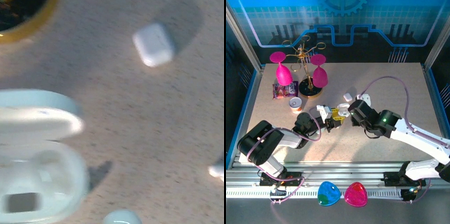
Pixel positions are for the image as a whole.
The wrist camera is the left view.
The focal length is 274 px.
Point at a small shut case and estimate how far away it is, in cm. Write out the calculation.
Location: (153, 43)
Edges: (145, 25), (164, 63)
Apparent size = √((164 − 145)² + (63 − 25)²) = 42 px
True size ≈ 5.6 cm
Depth = focal length × true size / apparent size = 274 × 5.6 / 42 = 36.5 cm
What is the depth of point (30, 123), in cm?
13.1
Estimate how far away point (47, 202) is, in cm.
12.3
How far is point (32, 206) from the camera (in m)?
0.12
